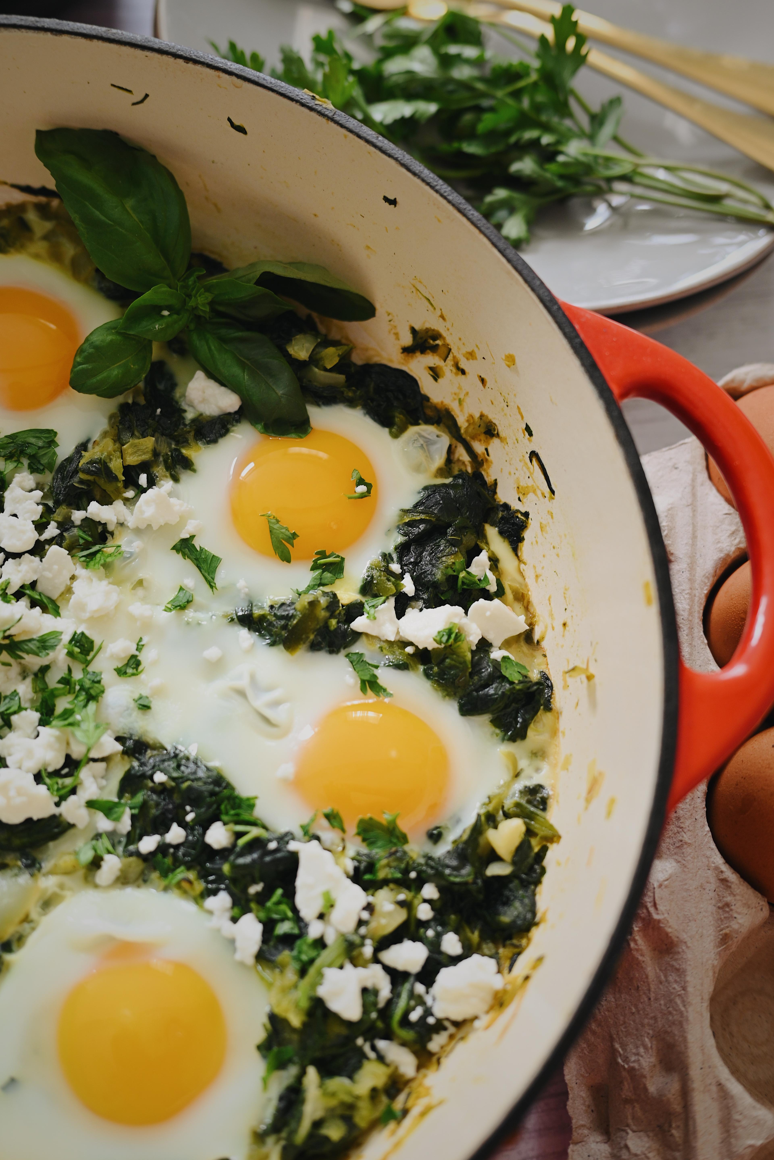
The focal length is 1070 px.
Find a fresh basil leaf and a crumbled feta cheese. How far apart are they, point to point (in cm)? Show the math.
Fresh basil leaf: at (121, 205), depth ≈ 28.2 cm
Crumbled feta cheese: at (315, 878), depth ≈ 25.3 cm
Gap across the image ≈ 17.7 cm
Depth gap = 28.2 − 25.3 = 2.9 cm
Total distance = √(gap across the image² + depth gap²) = √(17.7² + 2.9²) = 17.9 cm
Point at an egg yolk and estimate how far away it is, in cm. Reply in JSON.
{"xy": [140, 1039], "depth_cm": 24.8}
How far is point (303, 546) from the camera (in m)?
0.295
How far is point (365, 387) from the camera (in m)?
0.314
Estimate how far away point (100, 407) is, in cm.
30.1
